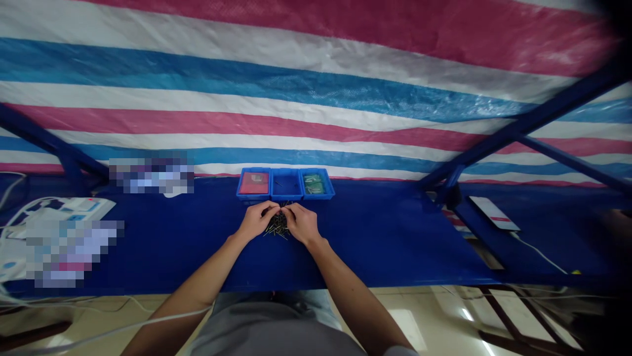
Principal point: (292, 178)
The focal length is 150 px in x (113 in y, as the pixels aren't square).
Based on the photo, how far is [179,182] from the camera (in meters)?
0.450

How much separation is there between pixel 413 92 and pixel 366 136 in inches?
5.93

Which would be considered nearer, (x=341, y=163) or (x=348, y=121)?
(x=348, y=121)

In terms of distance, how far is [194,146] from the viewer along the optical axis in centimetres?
44.5

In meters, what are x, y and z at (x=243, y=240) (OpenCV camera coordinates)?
(-0.112, 0.190, 0.355)

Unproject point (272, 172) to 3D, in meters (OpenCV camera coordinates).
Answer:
(-0.068, -0.023, 0.524)

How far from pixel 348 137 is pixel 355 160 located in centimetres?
12.6

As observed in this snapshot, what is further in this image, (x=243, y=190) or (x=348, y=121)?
(x=243, y=190)

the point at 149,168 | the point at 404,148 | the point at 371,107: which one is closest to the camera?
the point at 371,107

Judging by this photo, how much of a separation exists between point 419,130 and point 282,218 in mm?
506

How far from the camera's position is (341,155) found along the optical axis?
0.524 m

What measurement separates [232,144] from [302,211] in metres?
0.325

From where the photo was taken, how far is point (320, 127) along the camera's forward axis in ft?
1.352

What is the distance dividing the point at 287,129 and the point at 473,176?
0.758m

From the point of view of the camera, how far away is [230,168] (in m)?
0.538

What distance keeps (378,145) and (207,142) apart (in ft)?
1.705

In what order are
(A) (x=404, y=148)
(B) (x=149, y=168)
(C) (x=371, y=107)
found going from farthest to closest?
(A) (x=404, y=148) > (B) (x=149, y=168) > (C) (x=371, y=107)

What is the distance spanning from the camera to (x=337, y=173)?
23.09 inches

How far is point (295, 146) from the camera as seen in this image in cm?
48.8

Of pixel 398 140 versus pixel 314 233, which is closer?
pixel 314 233

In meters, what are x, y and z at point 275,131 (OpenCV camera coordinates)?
(-0.051, -0.176, 0.448)

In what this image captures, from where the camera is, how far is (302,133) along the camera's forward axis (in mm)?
447

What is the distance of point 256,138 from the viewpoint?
46.1cm
